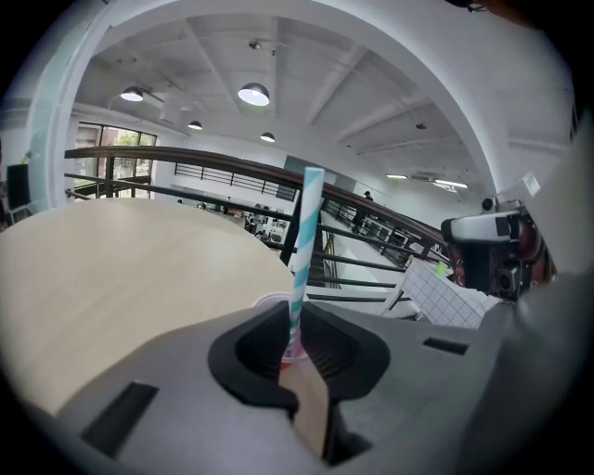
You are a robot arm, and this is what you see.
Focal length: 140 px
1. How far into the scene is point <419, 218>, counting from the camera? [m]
The camera is separated from point <419, 218> by 4.89 meters.
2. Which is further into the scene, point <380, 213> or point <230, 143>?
Of the two, point <380, 213> and point <230, 143>, the farther is point <230, 143>.
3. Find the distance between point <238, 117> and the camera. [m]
From the lens, point <238, 117> is about 4.81 meters away.
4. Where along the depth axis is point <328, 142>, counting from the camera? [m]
The estimated depth of point <328, 142> from the camera is 5.75 meters.
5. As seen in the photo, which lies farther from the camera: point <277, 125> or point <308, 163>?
Between point <277, 125> and point <308, 163>, the object deeper in the scene is point <308, 163>.
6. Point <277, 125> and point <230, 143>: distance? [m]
Measured in 3D, the distance from point <277, 125> to point <230, 143> is 2.25 meters.
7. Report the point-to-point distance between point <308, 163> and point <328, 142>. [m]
The segment joining point <308, 163> and point <328, 142> has a length of 1.37 meters.
